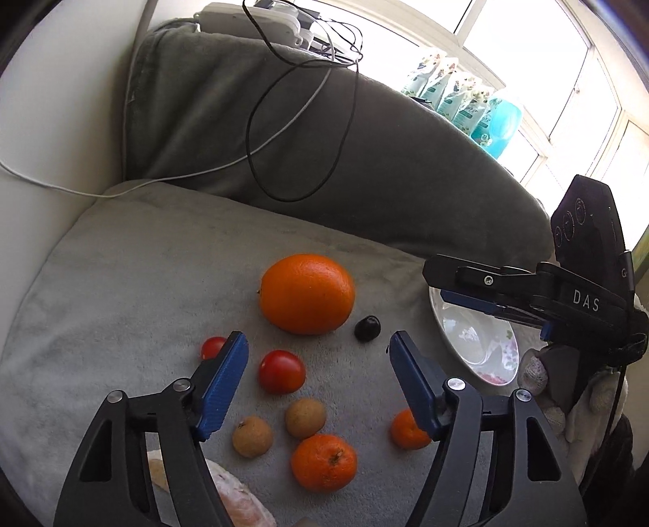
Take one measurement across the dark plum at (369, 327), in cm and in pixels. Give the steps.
Real span ≈ 2.6 cm
Edges: (355, 337), (379, 321)
Span in the image = sqrt((379 - 355)^2 + (337 - 321)^2) = 29 px
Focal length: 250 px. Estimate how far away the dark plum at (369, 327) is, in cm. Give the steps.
Depth = focal length * real span / span in the image = 250 * 2.6 / 29 = 22.4 cm
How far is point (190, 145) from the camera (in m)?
0.240
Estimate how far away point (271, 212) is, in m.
0.299
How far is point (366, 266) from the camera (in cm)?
29.5
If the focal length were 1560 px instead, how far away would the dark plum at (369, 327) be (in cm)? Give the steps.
Depth = focal length * real span / span in the image = 1560 * 2.6 / 29 = 139.9 cm
